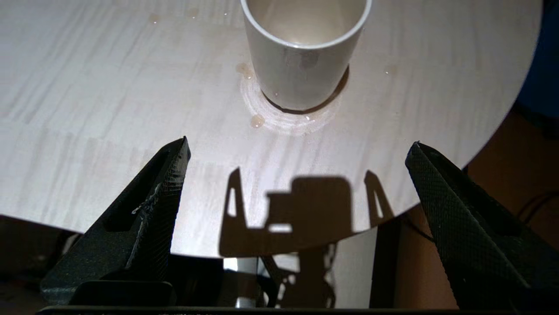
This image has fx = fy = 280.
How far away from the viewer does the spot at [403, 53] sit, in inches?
10.2
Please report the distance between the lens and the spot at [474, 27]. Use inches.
10.4
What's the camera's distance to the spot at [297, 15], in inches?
7.8
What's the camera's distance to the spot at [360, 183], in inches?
9.1
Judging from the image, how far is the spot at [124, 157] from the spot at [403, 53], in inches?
10.6
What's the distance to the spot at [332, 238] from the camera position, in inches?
8.7
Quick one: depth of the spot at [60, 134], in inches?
9.8
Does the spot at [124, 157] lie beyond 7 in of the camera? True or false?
True.
